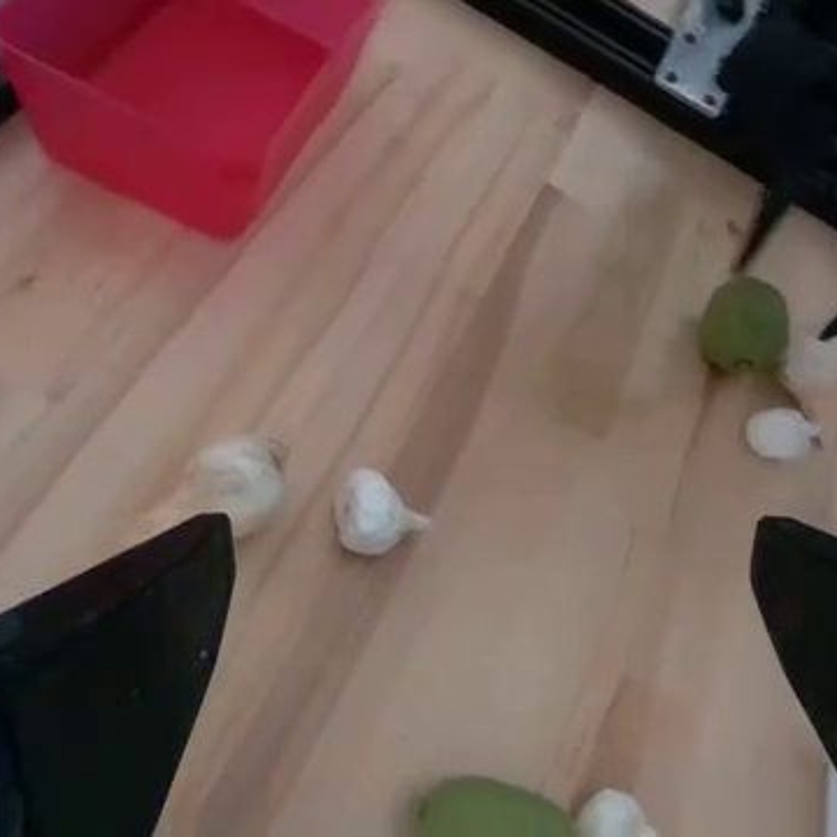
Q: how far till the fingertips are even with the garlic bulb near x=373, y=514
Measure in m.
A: 0.182
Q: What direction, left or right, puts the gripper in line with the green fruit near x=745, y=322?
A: right
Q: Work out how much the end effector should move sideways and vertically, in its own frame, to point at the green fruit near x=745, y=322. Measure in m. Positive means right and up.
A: 0.157, -0.031
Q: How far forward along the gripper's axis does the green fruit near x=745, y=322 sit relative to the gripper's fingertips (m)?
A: 0.310
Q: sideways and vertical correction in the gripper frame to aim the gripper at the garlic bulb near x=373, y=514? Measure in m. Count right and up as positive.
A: -0.037, -0.085
